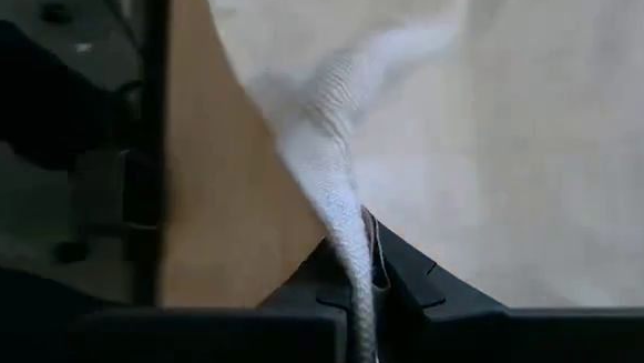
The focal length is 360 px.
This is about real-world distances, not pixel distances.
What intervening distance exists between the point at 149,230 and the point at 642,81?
345mm

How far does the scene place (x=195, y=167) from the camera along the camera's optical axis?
242mm

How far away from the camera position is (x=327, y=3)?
0.249 m

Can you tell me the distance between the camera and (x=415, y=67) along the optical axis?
23.8 centimetres

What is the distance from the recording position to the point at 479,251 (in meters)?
0.218

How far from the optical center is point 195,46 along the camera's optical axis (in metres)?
0.262

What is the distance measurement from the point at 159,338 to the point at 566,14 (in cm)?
31.6

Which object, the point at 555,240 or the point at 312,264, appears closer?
the point at 312,264

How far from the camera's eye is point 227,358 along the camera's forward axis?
0.035 m

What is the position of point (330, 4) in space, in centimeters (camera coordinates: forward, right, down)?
(24.9, 0.6, -12.3)

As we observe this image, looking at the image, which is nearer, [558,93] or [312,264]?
[312,264]

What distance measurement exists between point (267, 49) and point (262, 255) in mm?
135

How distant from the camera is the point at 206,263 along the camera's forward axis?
0.747ft

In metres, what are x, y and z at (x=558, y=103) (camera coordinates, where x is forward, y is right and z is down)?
(0.239, 0.162, -0.053)

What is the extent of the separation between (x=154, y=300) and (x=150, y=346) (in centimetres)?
21.3

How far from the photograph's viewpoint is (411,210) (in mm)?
216

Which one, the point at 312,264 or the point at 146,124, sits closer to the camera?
the point at 312,264

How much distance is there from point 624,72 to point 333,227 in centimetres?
27.5

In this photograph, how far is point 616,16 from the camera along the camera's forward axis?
0.246 metres

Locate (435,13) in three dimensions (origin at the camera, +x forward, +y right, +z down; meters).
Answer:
(0.249, 0.080, -0.119)

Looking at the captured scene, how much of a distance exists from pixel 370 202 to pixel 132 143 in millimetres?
161
